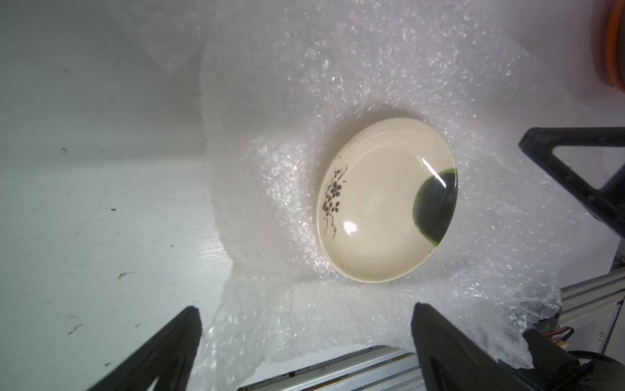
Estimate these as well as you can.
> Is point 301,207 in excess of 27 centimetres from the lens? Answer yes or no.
No.
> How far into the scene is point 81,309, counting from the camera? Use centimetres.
It's 17.4 centimetres away.
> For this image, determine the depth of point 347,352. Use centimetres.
It's 26.6 centimetres away.
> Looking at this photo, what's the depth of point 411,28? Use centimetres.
18.8 centimetres.
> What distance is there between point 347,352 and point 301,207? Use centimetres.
About 18.9 centimetres.
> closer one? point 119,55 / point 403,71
Point 119,55 is nearer the lens.
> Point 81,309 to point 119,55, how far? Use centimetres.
They're about 18.3 centimetres apart.
